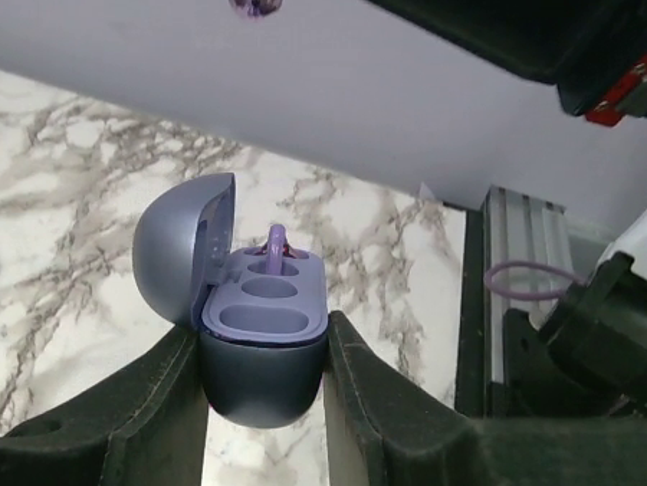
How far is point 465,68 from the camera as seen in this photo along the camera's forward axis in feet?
1.995

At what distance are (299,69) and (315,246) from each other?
0.734ft

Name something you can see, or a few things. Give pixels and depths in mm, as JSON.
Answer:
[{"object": "charging case", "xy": [265, 334], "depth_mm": 111}]

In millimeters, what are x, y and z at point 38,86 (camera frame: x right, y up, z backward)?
(-345, 189, -662)

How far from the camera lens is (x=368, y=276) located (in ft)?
1.765

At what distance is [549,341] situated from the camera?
39.7cm

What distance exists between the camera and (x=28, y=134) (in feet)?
1.925

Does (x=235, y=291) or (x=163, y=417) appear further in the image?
(x=235, y=291)

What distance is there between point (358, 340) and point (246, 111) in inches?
24.10

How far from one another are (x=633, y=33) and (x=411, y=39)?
0.523 meters

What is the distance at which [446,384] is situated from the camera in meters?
0.461

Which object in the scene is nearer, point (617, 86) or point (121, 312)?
point (617, 86)

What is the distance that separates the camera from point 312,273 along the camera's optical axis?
5.69 inches

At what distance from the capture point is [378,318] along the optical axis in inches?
19.69

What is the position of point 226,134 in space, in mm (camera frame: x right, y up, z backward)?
(-126, 139, -722)

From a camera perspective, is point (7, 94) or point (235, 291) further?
point (7, 94)

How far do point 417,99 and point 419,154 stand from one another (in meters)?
0.069

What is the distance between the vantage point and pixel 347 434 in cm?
8.7
